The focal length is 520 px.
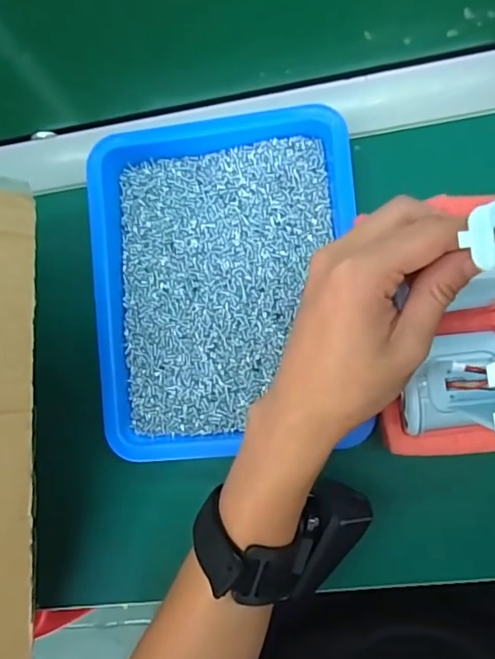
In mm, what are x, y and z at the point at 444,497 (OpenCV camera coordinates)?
(128, 110, 340)

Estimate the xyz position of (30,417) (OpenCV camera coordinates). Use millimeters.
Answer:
(-113, 46, 272)

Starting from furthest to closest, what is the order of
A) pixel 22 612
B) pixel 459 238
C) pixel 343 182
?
pixel 343 182 → pixel 22 612 → pixel 459 238

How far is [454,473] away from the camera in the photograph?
338 mm

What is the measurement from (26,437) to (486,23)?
15.24 inches

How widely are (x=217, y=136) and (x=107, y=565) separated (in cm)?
30.9

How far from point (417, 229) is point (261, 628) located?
9.11 inches

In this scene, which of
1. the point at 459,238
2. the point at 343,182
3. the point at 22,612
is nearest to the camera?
the point at 459,238

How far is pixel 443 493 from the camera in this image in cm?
34.0

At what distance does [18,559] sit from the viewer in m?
0.260

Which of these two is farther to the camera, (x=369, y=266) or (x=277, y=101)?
(x=277, y=101)

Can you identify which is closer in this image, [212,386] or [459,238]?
[459,238]

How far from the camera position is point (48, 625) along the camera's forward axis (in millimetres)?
659

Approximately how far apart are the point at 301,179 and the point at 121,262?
135 mm

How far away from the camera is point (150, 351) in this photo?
0.354 meters

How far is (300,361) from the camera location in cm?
24.1

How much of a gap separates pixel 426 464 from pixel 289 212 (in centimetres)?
18.7

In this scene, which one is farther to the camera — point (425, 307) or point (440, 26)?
point (440, 26)

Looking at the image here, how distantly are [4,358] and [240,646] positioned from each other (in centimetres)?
19.9

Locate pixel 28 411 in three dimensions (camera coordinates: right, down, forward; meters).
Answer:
(-0.114, 0.043, 0.271)

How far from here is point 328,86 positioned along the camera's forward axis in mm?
360

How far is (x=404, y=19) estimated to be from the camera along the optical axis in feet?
1.177

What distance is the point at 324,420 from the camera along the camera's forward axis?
236 mm
